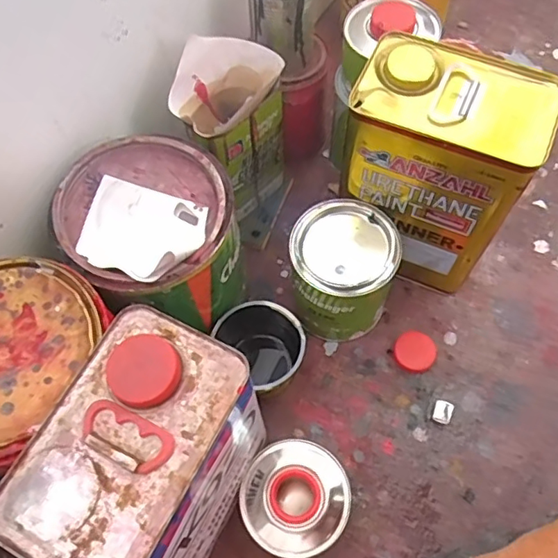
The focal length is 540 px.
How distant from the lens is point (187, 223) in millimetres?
493

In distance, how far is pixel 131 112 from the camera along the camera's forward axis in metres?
0.565

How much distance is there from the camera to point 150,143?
20.55 inches

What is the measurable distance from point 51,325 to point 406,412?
37.1 centimetres

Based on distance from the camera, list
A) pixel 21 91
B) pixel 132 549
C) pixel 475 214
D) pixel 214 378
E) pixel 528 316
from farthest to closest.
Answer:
pixel 528 316 > pixel 475 214 > pixel 21 91 > pixel 214 378 > pixel 132 549

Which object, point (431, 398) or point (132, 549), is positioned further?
point (431, 398)

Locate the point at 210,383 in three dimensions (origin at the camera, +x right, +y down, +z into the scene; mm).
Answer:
(-45, 69, 361)

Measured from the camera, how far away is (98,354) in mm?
373

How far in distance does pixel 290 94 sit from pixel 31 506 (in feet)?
1.605

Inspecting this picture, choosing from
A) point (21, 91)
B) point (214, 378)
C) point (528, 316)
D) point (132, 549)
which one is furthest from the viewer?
point (528, 316)

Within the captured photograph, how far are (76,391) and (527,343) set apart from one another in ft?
1.616

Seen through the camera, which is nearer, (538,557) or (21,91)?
(538,557)

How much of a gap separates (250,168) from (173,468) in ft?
1.253

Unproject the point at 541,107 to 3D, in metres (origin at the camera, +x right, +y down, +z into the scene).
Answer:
(0.216, -0.141, 0.446)

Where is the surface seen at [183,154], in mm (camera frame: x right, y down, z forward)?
(-91, -119, 520)

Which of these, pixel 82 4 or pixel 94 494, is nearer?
pixel 94 494

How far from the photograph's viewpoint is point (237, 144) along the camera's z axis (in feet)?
1.892

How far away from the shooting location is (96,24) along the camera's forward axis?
19.07 inches

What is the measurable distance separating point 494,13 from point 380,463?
0.720 m

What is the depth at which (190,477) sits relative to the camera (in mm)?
335

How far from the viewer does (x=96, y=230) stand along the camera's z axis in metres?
0.486

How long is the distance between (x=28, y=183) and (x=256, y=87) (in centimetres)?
25.8

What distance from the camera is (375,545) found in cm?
53.4
